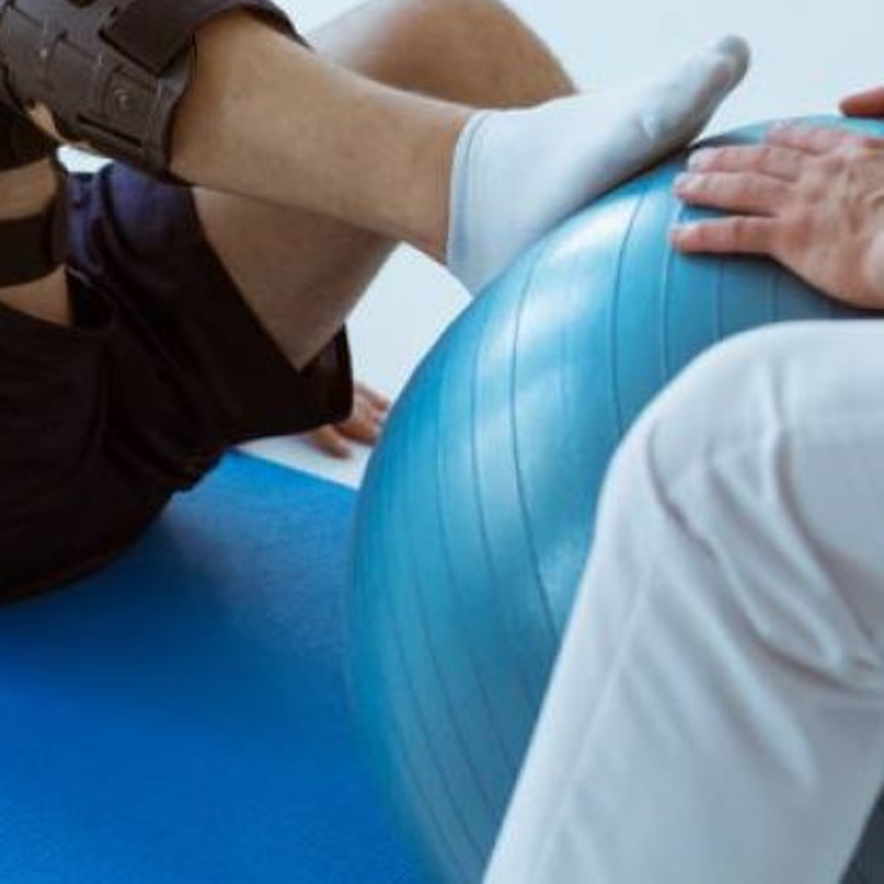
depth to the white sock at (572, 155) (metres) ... 2.037
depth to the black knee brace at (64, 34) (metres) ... 2.145
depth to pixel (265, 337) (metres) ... 2.381
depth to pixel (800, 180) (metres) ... 1.939
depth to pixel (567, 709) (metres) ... 1.716
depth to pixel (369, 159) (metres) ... 2.099
